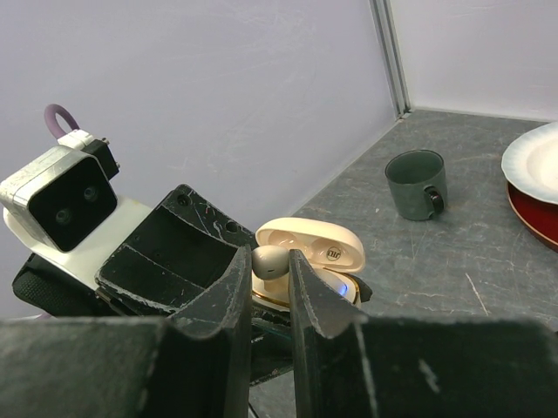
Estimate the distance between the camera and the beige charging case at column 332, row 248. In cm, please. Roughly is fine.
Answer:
15 cm
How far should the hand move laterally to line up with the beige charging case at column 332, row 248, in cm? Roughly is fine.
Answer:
right by 3 cm
